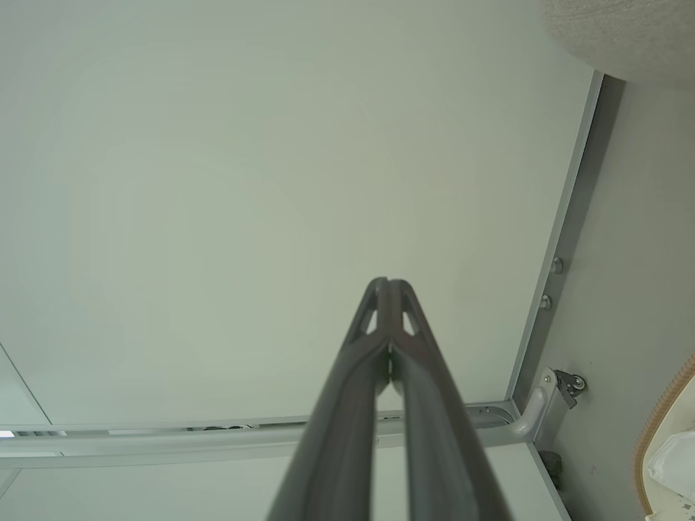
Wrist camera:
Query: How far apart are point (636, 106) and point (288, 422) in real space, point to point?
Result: 1010 mm.
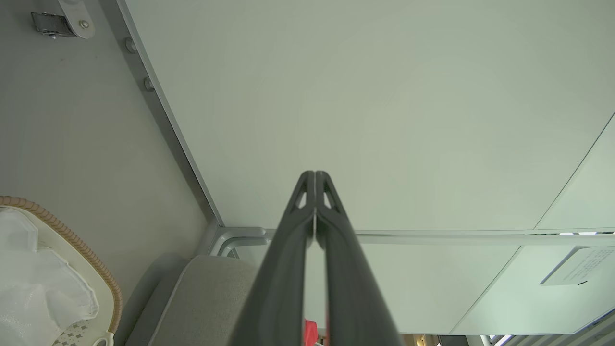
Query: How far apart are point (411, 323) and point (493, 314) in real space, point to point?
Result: 411 mm.
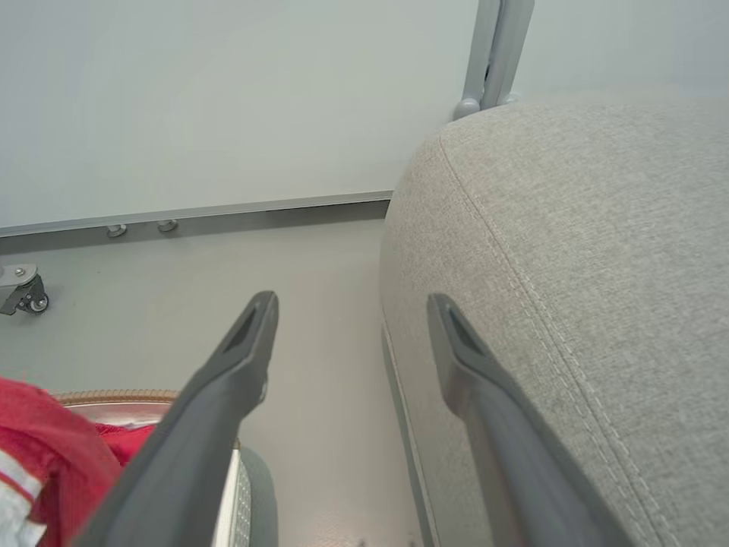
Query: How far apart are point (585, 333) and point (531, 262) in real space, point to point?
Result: 50 mm.
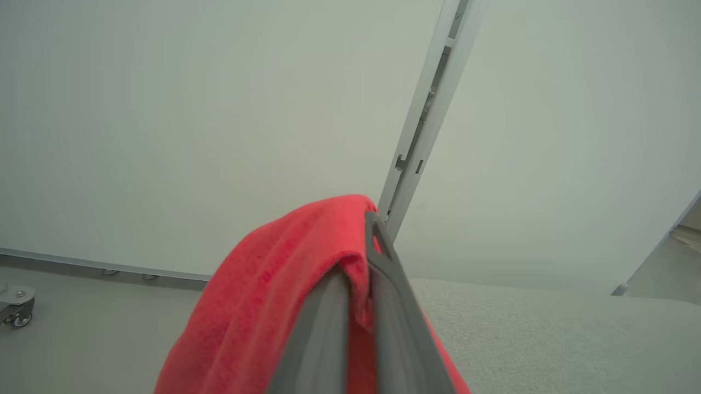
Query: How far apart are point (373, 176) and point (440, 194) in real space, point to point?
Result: 185 mm.
